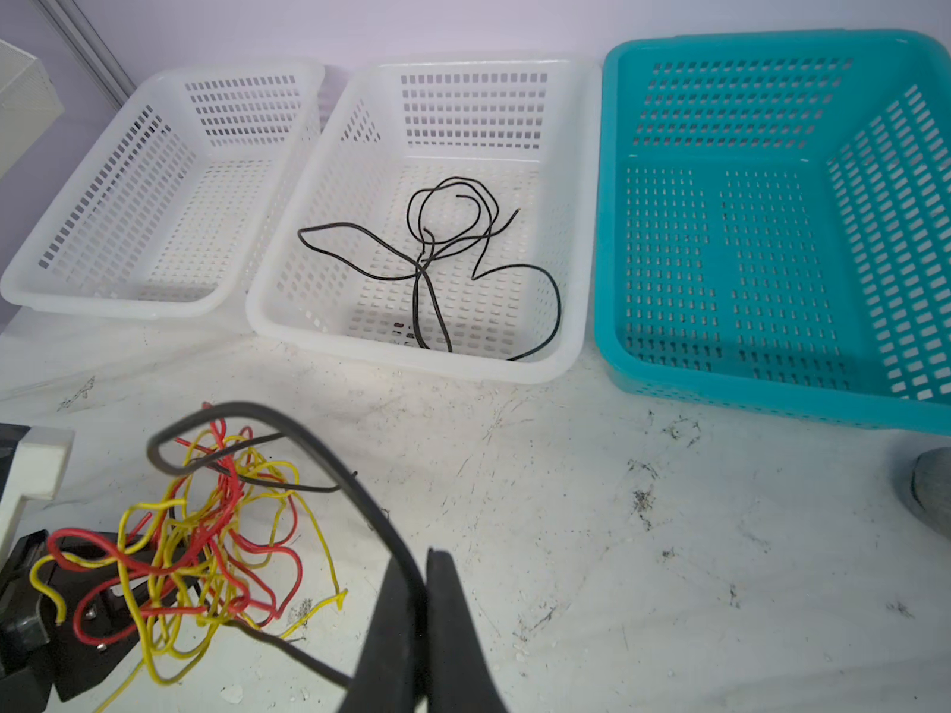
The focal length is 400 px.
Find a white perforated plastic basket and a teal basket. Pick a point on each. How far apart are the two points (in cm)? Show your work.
White perforated plastic basket: pixel (497, 122), depth: about 46.9 cm
Teal basket: pixel (794, 286), depth: about 36.9 cm
Gap in the image plane: about 31.9 cm
Depth gap = 46.9 - 36.9 = 10.0 cm
Total distance = sqrt(gap in the image plane^2 + depth gap^2) = sqrt(31.9^2 + 10.0^2) = 33.4 cm
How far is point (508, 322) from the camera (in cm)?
39.6
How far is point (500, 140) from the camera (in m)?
0.480
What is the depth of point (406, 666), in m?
0.063
